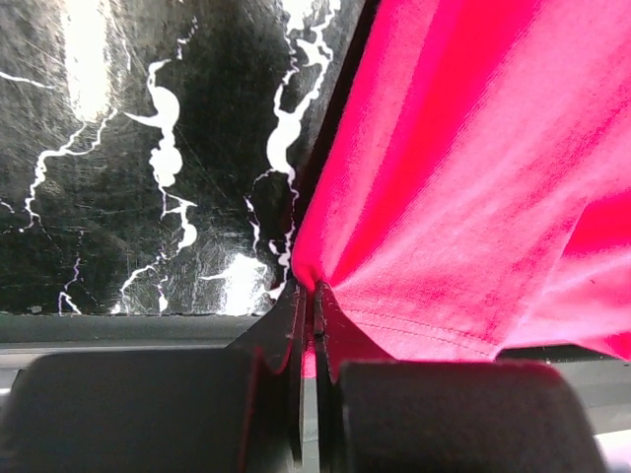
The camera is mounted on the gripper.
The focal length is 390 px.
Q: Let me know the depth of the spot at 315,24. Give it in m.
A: Somewhere near 0.10 m.
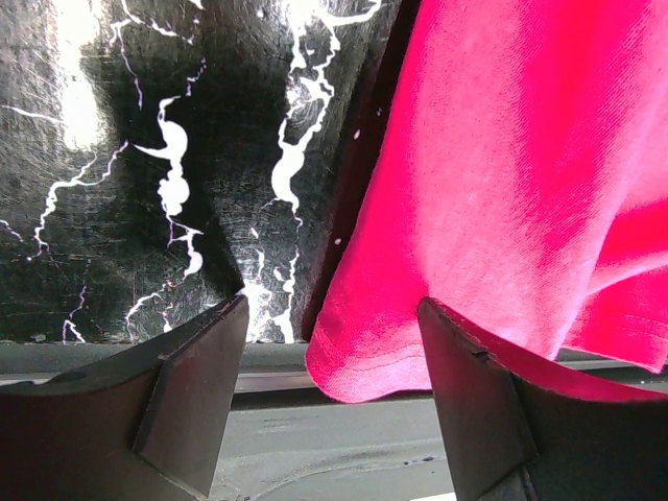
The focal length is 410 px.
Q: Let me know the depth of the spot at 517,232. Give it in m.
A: Somewhere near 0.14 m.
